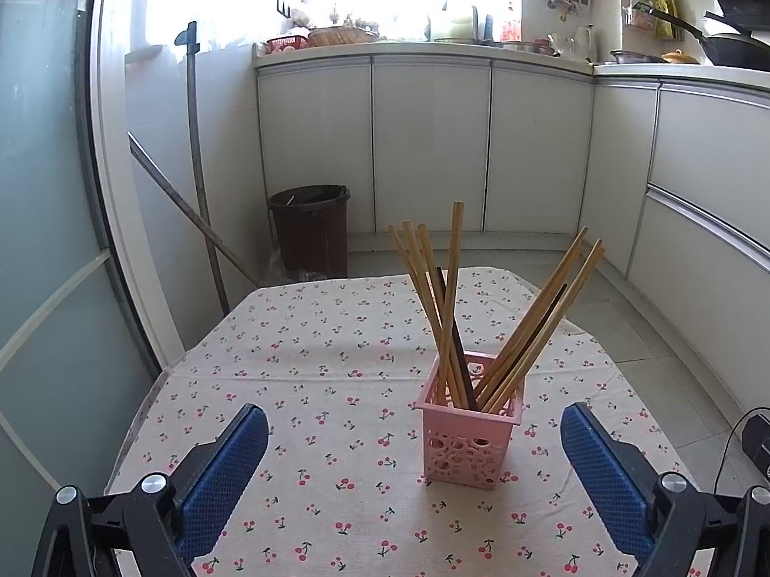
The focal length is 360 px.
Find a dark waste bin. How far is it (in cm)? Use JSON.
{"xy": [310, 216], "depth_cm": 97.2}
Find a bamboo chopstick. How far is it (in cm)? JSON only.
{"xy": [512, 381], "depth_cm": 27.3}
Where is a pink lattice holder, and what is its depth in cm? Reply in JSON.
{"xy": [463, 444], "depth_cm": 27.2}
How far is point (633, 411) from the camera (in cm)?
36.4
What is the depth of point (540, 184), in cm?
124.4
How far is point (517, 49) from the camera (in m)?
1.110
